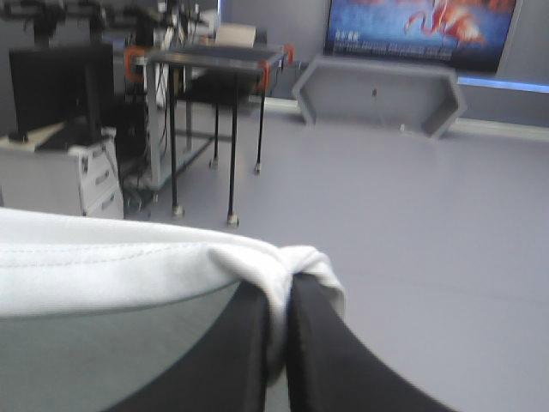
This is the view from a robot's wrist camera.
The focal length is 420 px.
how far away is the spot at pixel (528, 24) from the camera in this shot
About 4707 millimeters.

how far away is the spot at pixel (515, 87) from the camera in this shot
About 4871 millimeters.

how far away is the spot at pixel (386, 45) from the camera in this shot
About 4989 millimeters.

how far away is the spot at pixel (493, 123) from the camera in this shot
About 4991 millimeters.

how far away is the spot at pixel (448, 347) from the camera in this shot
About 1874 millimeters.

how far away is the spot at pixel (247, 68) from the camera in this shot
About 2107 millimeters.

